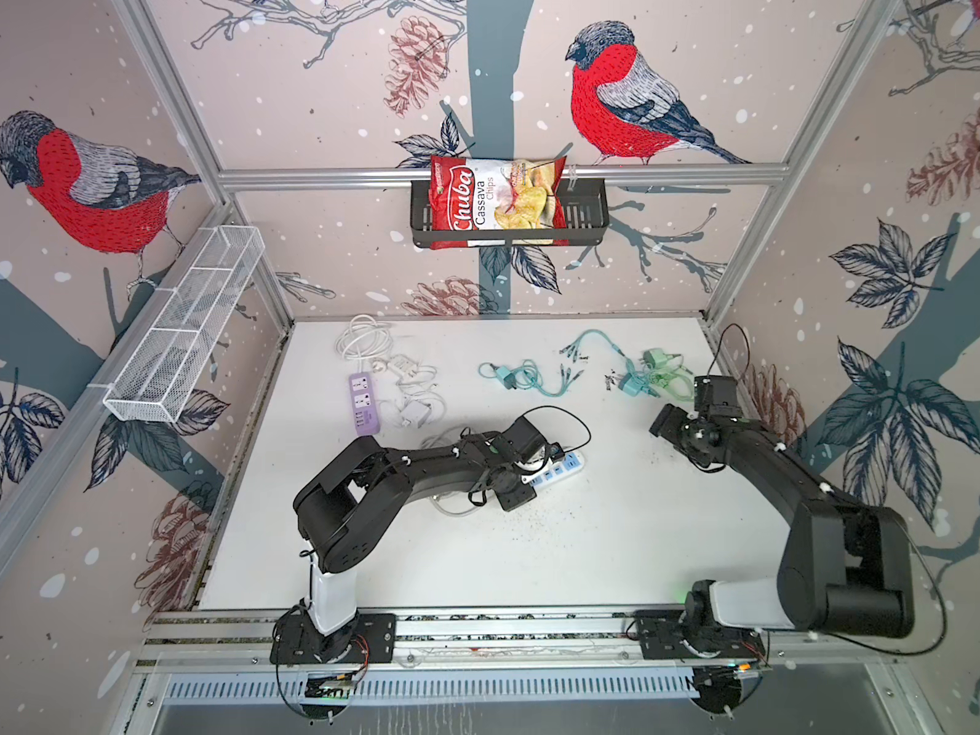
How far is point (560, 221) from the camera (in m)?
0.938
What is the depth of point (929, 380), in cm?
66.9
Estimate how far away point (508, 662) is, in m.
0.727
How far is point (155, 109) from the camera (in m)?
0.810
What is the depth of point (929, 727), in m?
0.673
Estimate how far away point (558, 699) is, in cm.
69.7
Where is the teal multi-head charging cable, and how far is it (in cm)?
(572, 350), 116.3 cm
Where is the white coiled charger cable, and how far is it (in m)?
(370, 339), 1.187 m
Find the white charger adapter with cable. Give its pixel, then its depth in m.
(421, 404), 1.034 m
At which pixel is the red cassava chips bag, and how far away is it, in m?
(466, 193), 0.907 m
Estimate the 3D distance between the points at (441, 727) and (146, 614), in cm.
52.5
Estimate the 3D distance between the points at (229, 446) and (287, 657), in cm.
48.2
